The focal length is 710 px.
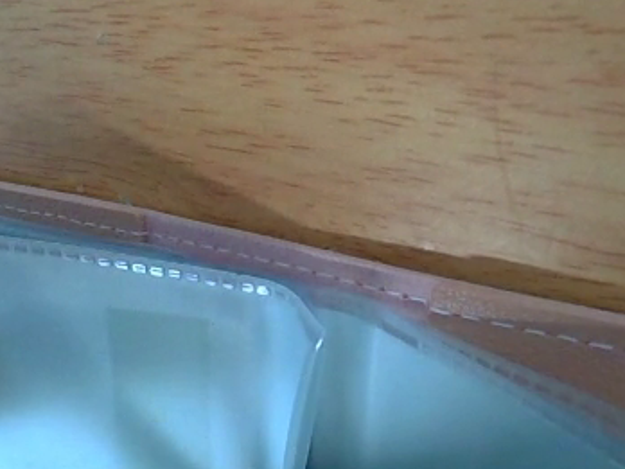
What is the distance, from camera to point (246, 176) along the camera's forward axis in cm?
8.7

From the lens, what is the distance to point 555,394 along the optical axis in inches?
2.71

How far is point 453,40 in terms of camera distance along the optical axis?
7.0cm

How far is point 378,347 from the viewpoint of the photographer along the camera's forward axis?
7.8cm

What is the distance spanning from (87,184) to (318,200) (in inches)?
1.57

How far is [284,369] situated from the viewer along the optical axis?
8.3 centimetres

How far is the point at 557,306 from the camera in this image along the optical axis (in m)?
0.069

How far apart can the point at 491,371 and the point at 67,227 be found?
0.068 metres

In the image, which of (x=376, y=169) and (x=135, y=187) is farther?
(x=135, y=187)

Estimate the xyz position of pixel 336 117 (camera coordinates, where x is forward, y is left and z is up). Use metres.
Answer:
(0.078, -0.003, 0.012)

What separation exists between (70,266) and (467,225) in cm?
5.3

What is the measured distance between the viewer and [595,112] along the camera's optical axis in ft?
0.210

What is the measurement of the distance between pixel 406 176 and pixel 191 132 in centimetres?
3.0

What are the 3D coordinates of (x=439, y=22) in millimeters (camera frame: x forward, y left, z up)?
(70, -12, 20)

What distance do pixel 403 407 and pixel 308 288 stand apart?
0.017 meters

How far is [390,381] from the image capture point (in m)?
0.077

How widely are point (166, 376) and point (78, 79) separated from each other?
43 mm

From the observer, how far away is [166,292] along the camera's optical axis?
8.8 centimetres

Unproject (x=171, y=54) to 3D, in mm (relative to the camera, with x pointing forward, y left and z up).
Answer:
(89, 18, 22)

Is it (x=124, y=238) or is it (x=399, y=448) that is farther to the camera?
(x=124, y=238)

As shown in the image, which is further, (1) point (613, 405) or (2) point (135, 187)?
(2) point (135, 187)
